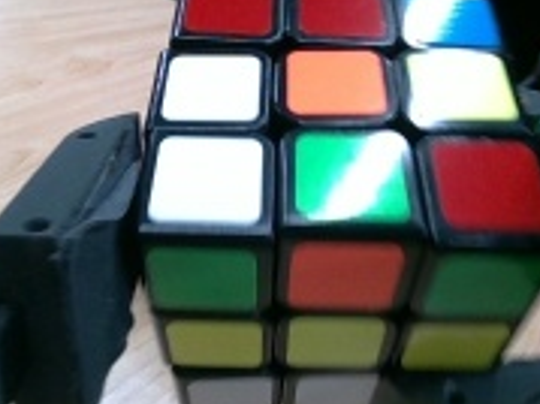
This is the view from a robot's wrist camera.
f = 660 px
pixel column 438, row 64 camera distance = 9.7 cm
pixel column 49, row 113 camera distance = 37.8 cm
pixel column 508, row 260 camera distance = 8.2 cm
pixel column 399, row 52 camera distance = 10.0 cm
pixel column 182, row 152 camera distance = 8.7 cm
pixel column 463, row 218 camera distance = 8.1 cm
